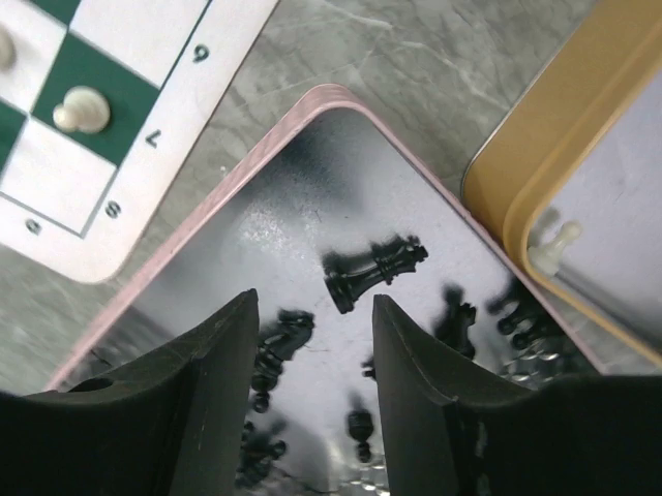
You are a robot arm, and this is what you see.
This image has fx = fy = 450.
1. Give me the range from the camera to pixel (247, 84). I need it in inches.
Its depth is about 6.8 inches.
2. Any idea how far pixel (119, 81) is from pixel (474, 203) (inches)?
5.8 inches or so.
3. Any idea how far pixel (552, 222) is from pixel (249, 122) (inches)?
The distance is about 5.6 inches.
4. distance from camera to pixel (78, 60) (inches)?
Somewhere near 6.5 inches.
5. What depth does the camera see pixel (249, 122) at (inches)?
It's roughly 7.1 inches from the lens.
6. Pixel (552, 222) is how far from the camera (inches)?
I'd say 8.1 inches.
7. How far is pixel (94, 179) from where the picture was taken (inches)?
About 7.2 inches.
